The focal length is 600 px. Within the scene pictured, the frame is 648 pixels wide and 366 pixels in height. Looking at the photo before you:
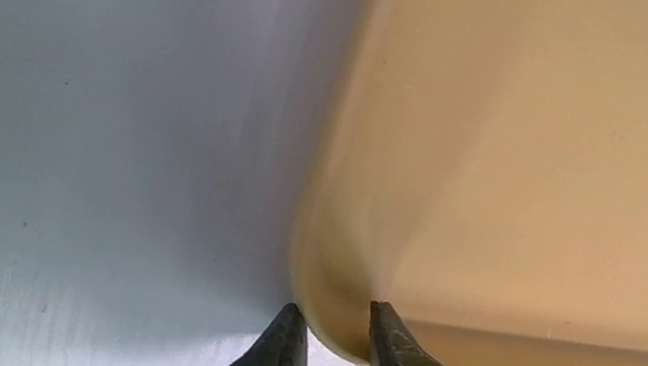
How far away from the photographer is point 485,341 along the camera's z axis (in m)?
0.171

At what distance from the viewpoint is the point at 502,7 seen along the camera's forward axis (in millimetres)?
137

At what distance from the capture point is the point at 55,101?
0.382 feet

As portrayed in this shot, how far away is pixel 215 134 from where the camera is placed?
0.128m

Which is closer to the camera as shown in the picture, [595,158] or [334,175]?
[334,175]

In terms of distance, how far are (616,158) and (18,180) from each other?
14.7 centimetres

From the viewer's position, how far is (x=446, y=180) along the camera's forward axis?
5.84 inches

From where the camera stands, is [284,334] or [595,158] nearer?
[284,334]

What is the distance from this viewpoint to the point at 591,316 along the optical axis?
18.2 centimetres

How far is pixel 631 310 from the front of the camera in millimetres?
186

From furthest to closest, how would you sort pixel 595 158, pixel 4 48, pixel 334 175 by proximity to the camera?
pixel 595 158, pixel 334 175, pixel 4 48

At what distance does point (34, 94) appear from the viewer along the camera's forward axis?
0.115 m

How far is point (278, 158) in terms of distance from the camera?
13.4 centimetres

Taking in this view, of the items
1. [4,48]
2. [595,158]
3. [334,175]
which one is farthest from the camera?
[595,158]

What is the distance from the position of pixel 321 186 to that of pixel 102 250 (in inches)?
1.96

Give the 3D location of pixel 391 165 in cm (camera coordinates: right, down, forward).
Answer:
(1.6, -0.4, 14.2)

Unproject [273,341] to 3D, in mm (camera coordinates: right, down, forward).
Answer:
(-9, 30, 110)

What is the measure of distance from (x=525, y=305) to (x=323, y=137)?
0.083 meters

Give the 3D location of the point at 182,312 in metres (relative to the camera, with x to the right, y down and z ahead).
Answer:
(-0.033, 0.030, 0.139)

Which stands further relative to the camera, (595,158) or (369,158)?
(595,158)

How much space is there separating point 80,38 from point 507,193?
10.5 centimetres

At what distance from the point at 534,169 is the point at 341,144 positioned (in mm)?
54

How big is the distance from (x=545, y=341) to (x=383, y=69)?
0.103m
